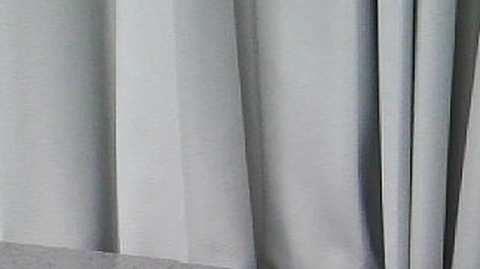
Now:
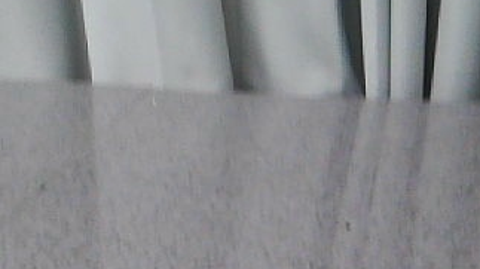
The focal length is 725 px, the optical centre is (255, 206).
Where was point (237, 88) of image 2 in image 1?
[259, 268]
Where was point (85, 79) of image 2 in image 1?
[113, 252]
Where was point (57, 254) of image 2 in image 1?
out of view
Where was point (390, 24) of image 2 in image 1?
[410, 215]
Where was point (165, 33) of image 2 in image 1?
[193, 211]
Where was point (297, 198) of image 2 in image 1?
out of view
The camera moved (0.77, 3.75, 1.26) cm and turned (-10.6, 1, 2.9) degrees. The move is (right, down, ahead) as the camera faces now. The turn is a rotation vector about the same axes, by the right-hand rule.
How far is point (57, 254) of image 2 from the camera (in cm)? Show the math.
Match in image 1: out of view, so can't triangulate
Estimated depth ≈ 35.4 cm
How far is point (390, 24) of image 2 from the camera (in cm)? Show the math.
Match in image 1: (410, 215)
Lens distortion: small
With the camera's turn undone = (410, 215) rotated by (10.6, -1, -2.9) degrees = (396, 72)
Shift in y = 72 − 24 = 48 px
Pixels from centre = 72 − 206 = -134 px
Depth = (focal length × move down − pixels from centre × move ahead) / shift = (725 × 3.75 − (-134) × 1.26) / 48 = (2718.75 − (-168.84)) / 48 = 2887.59 / 48 = 60.2 cm
